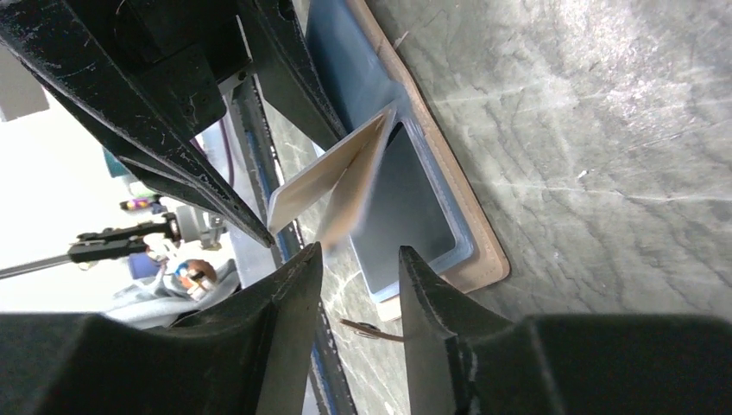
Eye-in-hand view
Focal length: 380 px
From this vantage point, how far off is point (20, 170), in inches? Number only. 91.3
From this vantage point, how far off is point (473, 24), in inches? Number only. 4.6
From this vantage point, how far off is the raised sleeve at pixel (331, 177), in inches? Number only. 6.8
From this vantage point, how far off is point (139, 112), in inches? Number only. 5.5
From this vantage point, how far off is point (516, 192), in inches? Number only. 4.6
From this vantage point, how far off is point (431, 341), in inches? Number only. 2.5
